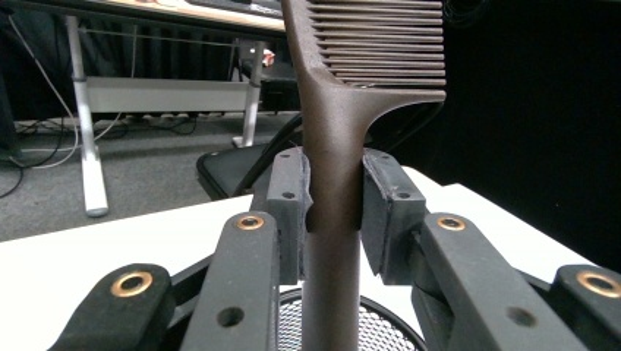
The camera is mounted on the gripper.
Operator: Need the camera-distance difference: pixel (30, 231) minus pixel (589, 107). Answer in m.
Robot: 0.255
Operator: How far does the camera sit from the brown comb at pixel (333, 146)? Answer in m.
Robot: 0.099
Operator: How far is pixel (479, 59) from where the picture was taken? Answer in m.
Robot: 1.045
